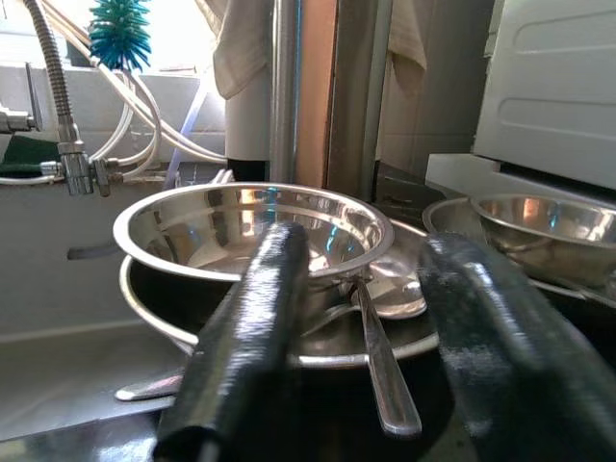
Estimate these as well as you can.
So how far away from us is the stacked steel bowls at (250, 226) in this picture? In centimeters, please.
about 24.8 centimeters
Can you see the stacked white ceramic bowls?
no
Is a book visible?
no
